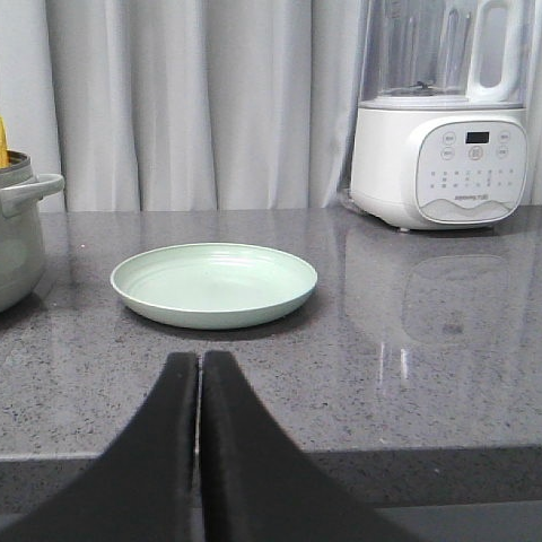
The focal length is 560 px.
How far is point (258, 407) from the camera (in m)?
0.093
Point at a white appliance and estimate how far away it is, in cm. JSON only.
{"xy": [442, 146], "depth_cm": 70.6}
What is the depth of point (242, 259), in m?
0.615
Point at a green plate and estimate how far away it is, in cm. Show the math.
Pixel: (200, 285)
Edge pixels: (113, 286), (314, 286)
Size in the image = 314 − 113 = 201 px
Physical size ≈ 18.7 cm
Depth = focal length × physical size / size in the image = 560 × 18.7 / 201 = 52.1 cm
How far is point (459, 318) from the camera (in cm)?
49.9
